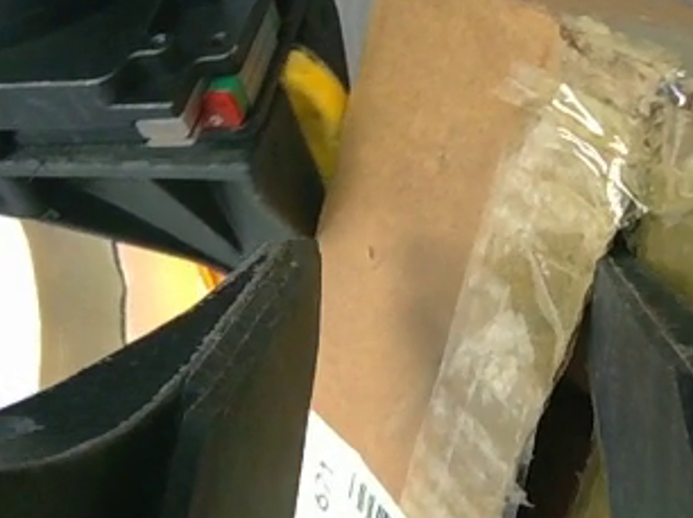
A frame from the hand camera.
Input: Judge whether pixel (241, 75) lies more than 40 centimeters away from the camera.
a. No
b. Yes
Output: a.
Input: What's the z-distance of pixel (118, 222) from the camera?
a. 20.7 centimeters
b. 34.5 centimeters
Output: a.
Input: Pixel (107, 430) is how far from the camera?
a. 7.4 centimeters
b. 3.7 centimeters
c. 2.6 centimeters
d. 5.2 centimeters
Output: a.
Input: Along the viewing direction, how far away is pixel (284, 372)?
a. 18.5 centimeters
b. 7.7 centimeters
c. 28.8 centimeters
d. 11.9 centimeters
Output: d.
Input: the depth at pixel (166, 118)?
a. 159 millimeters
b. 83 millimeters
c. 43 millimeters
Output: a.
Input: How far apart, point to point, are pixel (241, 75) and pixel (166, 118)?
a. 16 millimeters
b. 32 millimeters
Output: a.
